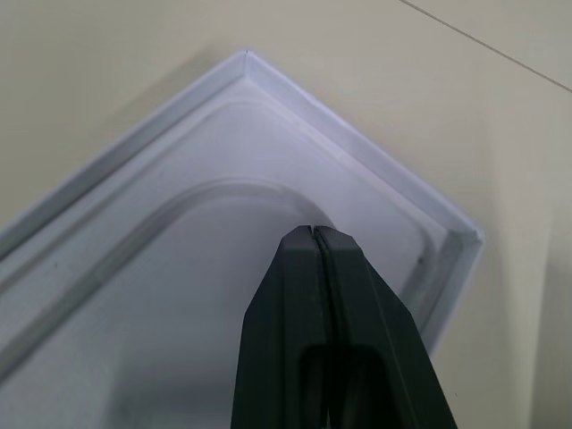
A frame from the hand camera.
Between the spot at pixel (516, 232) and the spot at pixel (410, 298), how far is it (centimeters)? 4.4
Distance of the spot at pixel (500, 160) from the lens (centimeters)? 12.2
Estimate the distance between the camera and the spot at pixel (118, 219). Use centimeters. 9.1
Next, the distance between the spot at pixel (306, 146) and the spot at pixel (118, 219). Use centimeters. 5.9
Report the depth value at the spot at pixel (410, 298). Use centimeters. 10.0
Where along the depth axis is the spot at pixel (516, 232), counting from the camera (centimeters)? 11.2
